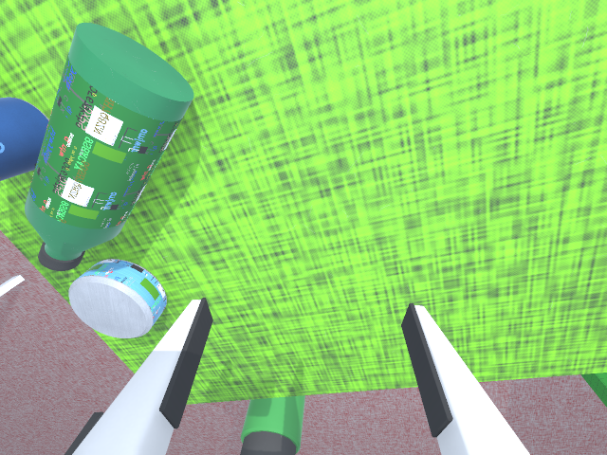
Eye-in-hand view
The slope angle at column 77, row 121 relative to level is 5 degrees.
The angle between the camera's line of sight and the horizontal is 60 degrees.
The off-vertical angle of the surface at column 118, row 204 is 27 degrees.
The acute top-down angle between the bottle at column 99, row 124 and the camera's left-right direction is 50 degrees.
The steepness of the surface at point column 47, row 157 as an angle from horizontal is 27 degrees.
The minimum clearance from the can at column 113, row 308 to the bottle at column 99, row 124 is 0.5 in.
